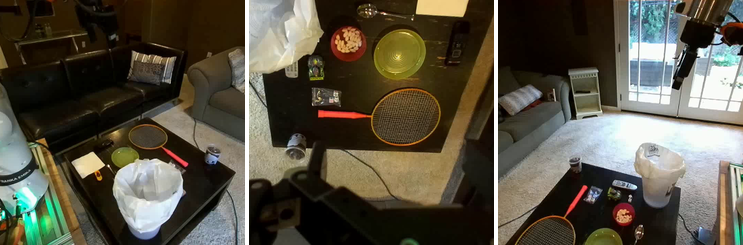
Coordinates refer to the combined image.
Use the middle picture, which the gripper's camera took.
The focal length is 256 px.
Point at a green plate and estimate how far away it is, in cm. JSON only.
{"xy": [399, 53], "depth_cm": 92.7}
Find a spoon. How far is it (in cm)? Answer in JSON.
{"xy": [368, 10], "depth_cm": 84.0}
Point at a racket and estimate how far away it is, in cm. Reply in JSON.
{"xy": [406, 117], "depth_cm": 109.1}
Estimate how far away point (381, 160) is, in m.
1.408
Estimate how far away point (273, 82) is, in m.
0.990
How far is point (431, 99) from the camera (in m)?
1.039
